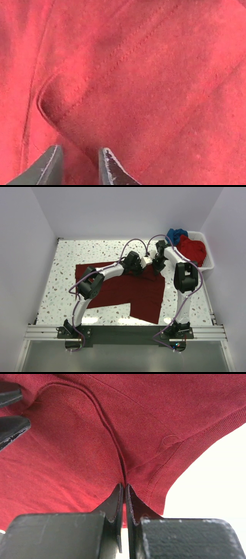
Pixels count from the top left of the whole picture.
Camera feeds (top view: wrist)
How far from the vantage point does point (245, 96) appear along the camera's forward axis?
173 millimetres

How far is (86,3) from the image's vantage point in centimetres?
16.8

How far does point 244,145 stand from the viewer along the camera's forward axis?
171 mm

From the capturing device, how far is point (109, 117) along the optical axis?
0.548 feet

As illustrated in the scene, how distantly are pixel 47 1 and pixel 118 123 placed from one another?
8.0cm

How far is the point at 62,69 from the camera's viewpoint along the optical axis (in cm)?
16.6

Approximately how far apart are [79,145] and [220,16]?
104mm

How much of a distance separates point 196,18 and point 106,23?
4.9 cm

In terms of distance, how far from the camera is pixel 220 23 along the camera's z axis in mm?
165

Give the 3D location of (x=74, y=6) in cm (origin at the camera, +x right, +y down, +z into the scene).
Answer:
(-2.8, -4.9, 16.8)

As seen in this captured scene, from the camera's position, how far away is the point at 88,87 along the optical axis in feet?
0.55

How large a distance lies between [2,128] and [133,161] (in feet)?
0.25

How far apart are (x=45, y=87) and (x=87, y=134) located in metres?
0.04

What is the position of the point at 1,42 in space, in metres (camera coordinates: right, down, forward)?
(-0.071, -0.029, 0.167)

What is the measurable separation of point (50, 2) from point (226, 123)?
0.397ft

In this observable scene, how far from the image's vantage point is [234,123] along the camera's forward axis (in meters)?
0.17

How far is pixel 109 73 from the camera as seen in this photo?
6.63 inches

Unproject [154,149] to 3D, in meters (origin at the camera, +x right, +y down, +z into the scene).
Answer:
(0.017, 0.032, 0.166)
